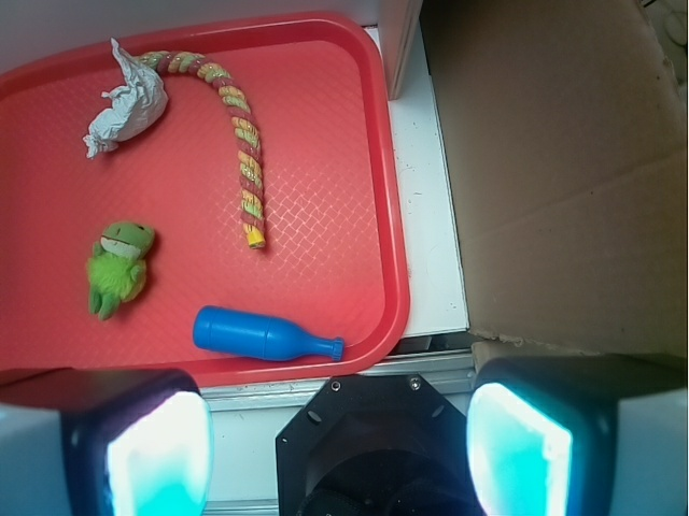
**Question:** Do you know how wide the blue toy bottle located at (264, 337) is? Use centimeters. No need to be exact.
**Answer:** 3 centimeters.

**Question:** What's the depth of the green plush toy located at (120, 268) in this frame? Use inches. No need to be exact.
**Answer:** 10 inches.

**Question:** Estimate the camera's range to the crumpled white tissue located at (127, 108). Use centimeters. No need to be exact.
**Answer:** 27 centimeters.

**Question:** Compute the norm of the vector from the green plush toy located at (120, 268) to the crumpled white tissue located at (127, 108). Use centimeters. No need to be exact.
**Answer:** 13 centimeters.

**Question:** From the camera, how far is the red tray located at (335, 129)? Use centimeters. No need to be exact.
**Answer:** 30 centimeters.

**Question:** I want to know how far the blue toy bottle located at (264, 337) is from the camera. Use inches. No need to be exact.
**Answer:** 10 inches.

